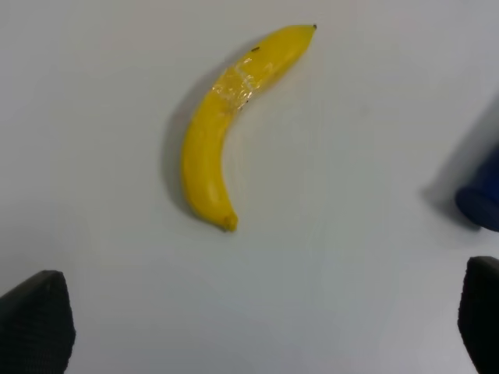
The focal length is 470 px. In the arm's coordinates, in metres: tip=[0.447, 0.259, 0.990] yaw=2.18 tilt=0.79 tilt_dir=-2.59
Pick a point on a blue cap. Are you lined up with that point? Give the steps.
Blue cap: pixel (481, 199)
Going straight down, the gripper lands at: (241, 348)
Error right in the image ≈ 0.178 m
Error up in the image ≈ 0.098 m
Image right, in the arm's axes = (cos(yaw), sin(yaw)) = (cos(2.18), sin(2.18)) = (-0.572, 0.820)
Image up, in the arm's axes = (-sin(yaw), cos(yaw)) = (-0.820, -0.572)
Move = error right * image right + error up * image up = 0.178 * (-0.572, 0.820) + 0.098 * (-0.820, -0.572) = (-0.182, 0.090) m
New position = tip + move = (0.447, 0.259) + (-0.182, 0.090) = (0.265, 0.349) m
Length of the move = sqrt((-0.182)^2 + 0.090^2) = 0.203 m
Lined up (within 0.02 m)? 0.203 >= 0.02, so no
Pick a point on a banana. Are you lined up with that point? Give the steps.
Banana: pixel (226, 116)
Going straight down, the gripper lands at: (241, 348)
Error right in the image ≈ -0.008 m
Error up in the image ≈ 0.164 m
Image right, in the arm's axes = (cos(yaw), sin(yaw)) = (cos(2.18), sin(2.18)) = (-0.572, 0.820)
Image up, in the arm's axes = (-sin(yaw), cos(yaw)) = (-0.820, -0.572)
Move = error right * image right + error up * image up = -0.008 * (-0.572, 0.820) + 0.164 * (-0.820, -0.572) = (-0.130, -0.100) m
New position = tip + move = (0.447, 0.259) + (-0.130, -0.100) = (0.317, 0.159) m
Length of the move = sqrt((-0.130)^2 + (-0.100)^2) = 0.164 m
Lined up (within 0.02 m)? 0.164 >= 0.02, so no
